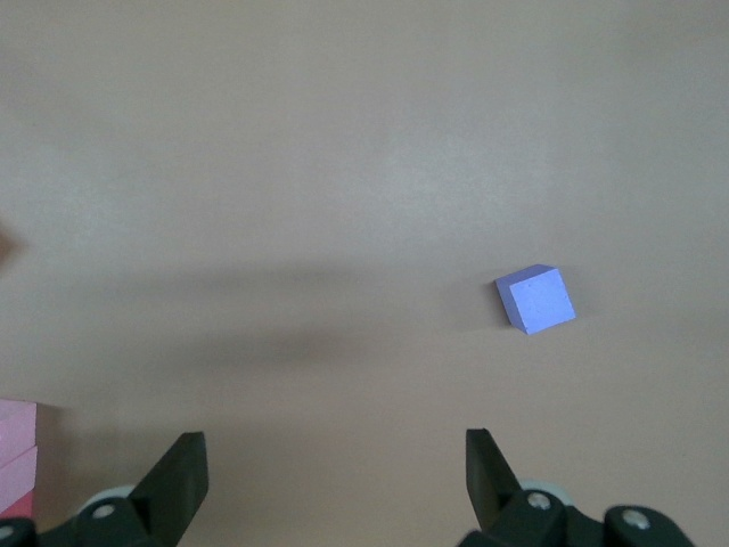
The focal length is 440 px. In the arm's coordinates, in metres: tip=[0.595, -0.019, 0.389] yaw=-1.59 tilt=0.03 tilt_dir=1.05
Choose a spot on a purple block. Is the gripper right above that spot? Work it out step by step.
Purple block: at (535, 300)
Where the gripper would land: (365, 291)
Offset right in the picture ~ 0.193 m
Offset up in the picture ~ -0.004 m
Picture right, in the arm's axes = (cos(yaw), sin(yaw)) = (cos(-1.59), sin(-1.59)) = (-0.019, -1.000)
Picture up, in the arm's axes = (-sin(yaw), cos(yaw)) = (1.000, -0.019)
Move = offset right * picture right + offset up * picture up = 0.193 * (-0.019, -1.000) + (-0.004) * (1.000, -0.019) = (-0.008, -0.193) m
Target = tip + move = (0.595, -0.019) + (-0.008, -0.193) = (0.587, -0.212) m
Length of the move = sqrt((-0.008)**2 + (-0.193)**2) = 0.193 m
Lined up (within 0.02 m)? 0.193 >= 0.02, so no
